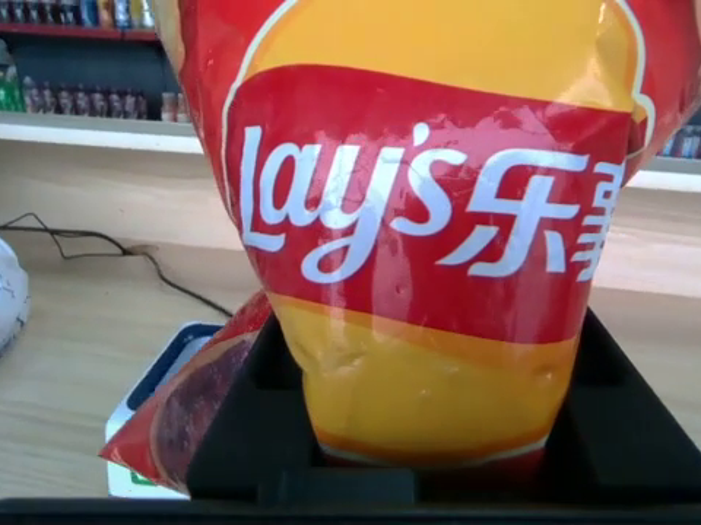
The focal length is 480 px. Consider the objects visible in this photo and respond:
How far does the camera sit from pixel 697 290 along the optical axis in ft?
1.907

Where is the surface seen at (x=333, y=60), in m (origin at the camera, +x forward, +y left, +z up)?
(0.060, 0.002, 0.025)

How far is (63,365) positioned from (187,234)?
0.313 metres

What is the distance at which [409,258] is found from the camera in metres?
0.060

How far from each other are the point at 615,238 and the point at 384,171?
617 mm

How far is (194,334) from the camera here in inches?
14.15

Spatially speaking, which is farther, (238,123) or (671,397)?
(671,397)

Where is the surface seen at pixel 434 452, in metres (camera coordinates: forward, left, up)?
(0.069, -0.012, -0.028)

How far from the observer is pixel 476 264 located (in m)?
0.060

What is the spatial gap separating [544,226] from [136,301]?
584 mm

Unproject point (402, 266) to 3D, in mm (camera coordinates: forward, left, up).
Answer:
(60, -7, 0)

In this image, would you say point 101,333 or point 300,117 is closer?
point 300,117

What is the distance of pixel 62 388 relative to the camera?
417mm

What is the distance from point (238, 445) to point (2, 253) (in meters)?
0.564

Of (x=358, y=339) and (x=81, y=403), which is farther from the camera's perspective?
(x=81, y=403)

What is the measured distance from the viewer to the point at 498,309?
0.061 m

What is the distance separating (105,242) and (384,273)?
0.783 m

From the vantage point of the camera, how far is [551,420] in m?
0.071

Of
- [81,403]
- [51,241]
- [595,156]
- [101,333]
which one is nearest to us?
[595,156]

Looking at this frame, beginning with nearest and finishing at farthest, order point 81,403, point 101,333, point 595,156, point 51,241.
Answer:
point 595,156 → point 81,403 → point 101,333 → point 51,241

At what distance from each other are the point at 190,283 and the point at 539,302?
1.967 feet

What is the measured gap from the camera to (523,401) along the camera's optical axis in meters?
0.067

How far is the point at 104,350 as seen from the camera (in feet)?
1.554
